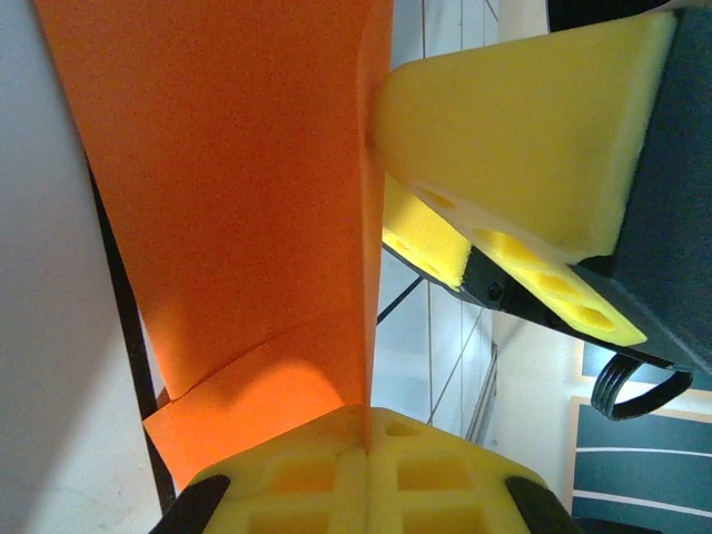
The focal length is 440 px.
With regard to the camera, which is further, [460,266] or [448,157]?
[460,266]

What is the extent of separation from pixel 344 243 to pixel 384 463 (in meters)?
0.061

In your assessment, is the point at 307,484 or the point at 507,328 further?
the point at 507,328

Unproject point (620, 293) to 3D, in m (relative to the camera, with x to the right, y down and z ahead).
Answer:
(0.037, 0.003, 0.060)

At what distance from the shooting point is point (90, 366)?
0.074 meters

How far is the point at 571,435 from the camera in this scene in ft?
2.008

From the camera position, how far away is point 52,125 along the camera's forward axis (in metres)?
0.066

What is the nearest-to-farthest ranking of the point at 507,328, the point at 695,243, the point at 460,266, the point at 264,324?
the point at 695,243 → the point at 264,324 → the point at 460,266 → the point at 507,328

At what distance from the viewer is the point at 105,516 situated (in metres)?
0.078

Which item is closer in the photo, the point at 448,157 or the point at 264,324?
the point at 448,157

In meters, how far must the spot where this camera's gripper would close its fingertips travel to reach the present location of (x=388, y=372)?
0.117

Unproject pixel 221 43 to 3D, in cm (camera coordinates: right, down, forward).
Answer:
(-2.6, -4.4, 8.5)

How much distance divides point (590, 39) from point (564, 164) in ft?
0.054

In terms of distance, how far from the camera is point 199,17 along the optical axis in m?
0.081

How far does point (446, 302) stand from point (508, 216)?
0.854 feet

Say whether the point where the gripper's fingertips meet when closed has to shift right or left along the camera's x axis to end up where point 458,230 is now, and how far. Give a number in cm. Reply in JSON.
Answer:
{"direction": "right", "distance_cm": 1.7}

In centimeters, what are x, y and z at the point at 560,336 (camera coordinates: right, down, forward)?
(27.4, 8.9, 58.2)

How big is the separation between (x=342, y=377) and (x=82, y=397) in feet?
0.214

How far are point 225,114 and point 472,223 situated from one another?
5.5cm

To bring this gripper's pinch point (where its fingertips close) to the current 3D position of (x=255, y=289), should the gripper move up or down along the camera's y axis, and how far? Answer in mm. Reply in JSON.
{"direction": "up", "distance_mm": 29}

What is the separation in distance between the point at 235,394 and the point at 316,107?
0.234 ft

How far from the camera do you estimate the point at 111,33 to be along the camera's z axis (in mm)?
69

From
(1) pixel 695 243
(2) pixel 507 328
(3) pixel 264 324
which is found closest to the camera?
(1) pixel 695 243

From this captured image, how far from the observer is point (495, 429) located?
657 millimetres

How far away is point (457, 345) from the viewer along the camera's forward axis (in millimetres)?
363

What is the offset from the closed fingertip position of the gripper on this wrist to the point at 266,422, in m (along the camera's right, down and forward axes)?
(-0.024, 0.004, 0.017)

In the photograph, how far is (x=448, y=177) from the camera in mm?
63
